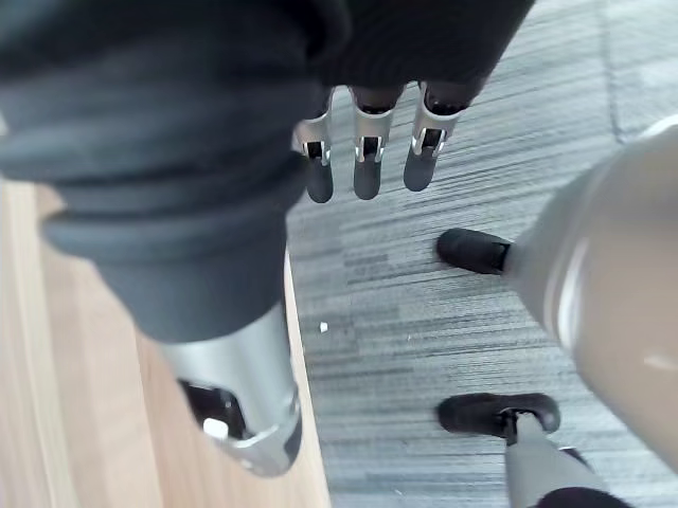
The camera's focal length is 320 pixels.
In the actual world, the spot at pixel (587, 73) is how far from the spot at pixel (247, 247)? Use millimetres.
about 702 mm
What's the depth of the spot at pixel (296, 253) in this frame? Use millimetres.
about 671 mm
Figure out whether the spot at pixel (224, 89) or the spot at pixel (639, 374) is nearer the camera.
the spot at pixel (224, 89)
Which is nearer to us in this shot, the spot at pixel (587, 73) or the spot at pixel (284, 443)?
the spot at pixel (284, 443)
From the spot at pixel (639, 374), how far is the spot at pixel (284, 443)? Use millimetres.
about 208 mm
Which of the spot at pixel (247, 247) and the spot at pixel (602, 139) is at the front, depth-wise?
the spot at pixel (247, 247)
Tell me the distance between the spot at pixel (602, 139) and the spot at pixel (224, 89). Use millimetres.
about 676 mm
